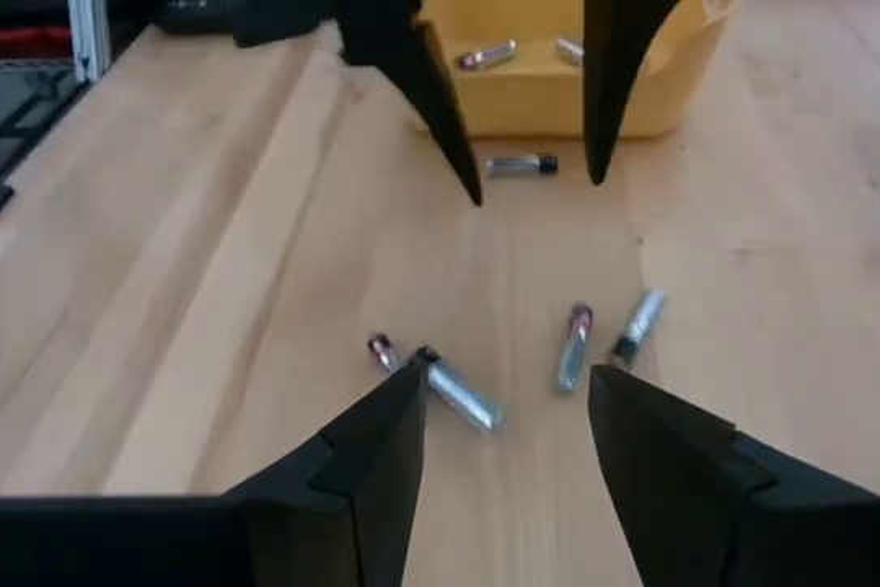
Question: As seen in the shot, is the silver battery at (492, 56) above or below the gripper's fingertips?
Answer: In the shot, the silver battery at (492, 56) is above the gripper's fingertips.

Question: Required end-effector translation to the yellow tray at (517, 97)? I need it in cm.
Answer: 2.3 cm to the right, 5.7 cm up and 22.7 cm forward.

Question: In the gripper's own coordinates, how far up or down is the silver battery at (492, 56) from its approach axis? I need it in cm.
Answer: Jog 8.5 cm up.

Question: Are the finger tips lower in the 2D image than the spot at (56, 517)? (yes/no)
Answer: No.

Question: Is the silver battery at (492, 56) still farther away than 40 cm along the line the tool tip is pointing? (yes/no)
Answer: no

